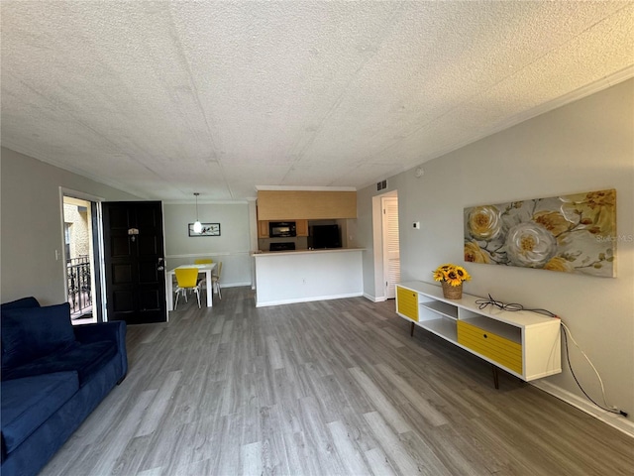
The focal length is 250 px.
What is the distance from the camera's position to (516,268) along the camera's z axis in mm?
2428

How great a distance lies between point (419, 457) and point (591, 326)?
63.7 inches

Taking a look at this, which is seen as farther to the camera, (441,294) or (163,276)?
(163,276)

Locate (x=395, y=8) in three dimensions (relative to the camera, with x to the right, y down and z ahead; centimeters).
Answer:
(35, -103, 114)

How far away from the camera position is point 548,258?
2119 mm

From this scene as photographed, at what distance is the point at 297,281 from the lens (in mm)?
5391

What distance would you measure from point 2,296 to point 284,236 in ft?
14.6

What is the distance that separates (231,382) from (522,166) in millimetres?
3435

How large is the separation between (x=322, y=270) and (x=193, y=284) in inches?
105

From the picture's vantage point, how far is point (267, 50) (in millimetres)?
1362

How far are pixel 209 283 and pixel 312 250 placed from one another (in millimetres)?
2290

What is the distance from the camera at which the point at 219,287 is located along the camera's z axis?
260 inches

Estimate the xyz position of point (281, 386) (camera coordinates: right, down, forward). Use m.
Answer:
(-0.34, 1.42, 2.44)

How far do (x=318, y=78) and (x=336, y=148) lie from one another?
1395 mm

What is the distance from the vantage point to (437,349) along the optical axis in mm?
3090

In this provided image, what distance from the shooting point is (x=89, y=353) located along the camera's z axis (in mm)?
2240

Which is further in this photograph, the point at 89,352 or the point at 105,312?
the point at 105,312

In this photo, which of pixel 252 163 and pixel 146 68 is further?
pixel 252 163

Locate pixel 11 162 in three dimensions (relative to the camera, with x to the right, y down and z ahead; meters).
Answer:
(-3.15, -0.78, 2.62)

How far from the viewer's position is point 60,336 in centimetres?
236

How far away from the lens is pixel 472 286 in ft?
9.61

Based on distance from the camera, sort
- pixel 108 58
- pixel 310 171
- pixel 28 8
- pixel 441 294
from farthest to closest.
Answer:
pixel 310 171 > pixel 441 294 > pixel 108 58 > pixel 28 8

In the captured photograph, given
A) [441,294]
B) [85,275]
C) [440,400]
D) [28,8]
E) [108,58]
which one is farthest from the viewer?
[85,275]
